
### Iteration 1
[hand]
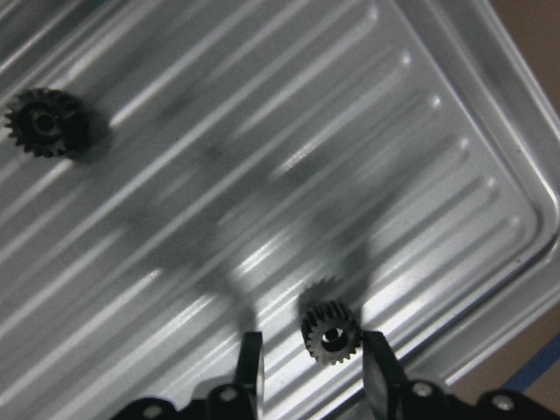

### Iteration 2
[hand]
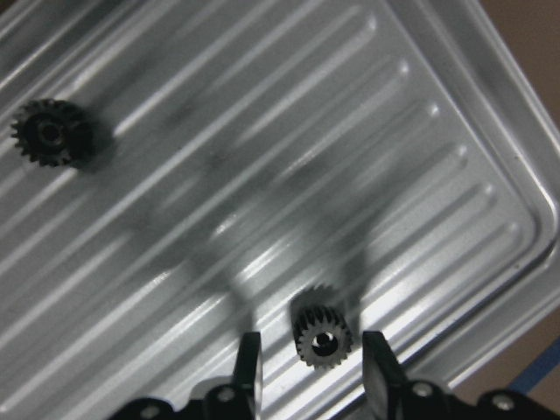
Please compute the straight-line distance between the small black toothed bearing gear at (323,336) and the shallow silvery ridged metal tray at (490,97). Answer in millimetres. 112 millimetres.
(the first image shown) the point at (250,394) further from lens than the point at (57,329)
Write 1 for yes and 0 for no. 0
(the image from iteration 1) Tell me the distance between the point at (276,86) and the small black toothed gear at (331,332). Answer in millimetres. 96 millimetres.
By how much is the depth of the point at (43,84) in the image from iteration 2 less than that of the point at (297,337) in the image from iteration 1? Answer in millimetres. 24 millimetres.
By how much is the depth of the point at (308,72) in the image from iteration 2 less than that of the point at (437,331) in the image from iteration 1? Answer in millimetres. 23 millimetres.
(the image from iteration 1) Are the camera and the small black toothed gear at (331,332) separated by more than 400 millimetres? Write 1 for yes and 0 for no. 0
